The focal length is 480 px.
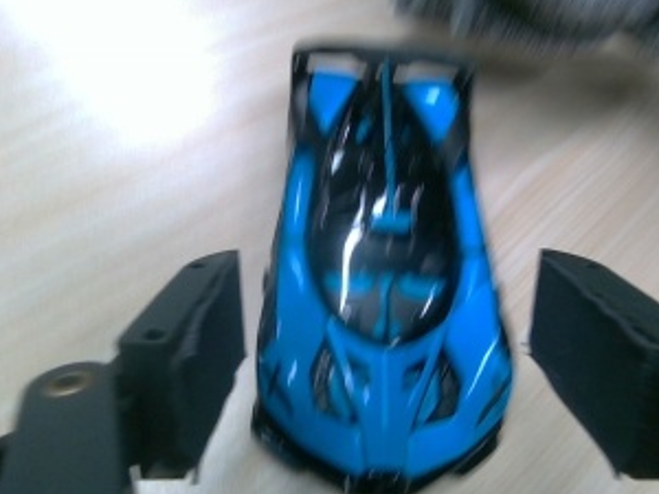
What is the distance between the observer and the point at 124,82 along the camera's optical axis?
20.8 cm

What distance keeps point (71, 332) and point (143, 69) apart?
0.127 metres

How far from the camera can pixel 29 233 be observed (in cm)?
16.1

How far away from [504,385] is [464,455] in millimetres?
20

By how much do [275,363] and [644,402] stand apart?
81mm

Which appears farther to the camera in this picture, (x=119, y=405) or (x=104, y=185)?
(x=104, y=185)

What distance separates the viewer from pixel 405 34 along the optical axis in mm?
250

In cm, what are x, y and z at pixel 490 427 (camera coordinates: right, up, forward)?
(4.1, -4.6, 11.9)

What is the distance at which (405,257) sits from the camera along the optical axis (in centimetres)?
13.7

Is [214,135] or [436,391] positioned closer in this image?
[436,391]

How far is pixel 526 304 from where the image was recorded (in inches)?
6.33

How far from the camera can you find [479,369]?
121mm

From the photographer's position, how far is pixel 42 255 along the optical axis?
0.513ft

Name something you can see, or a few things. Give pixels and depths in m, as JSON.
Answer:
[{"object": "car", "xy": [385, 319], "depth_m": 0.127}]

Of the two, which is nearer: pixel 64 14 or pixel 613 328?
pixel 613 328

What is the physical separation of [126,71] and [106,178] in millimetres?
64

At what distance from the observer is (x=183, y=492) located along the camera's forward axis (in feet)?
0.396

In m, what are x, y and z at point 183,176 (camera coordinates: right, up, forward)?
(-0.055, 0.026, 0.181)
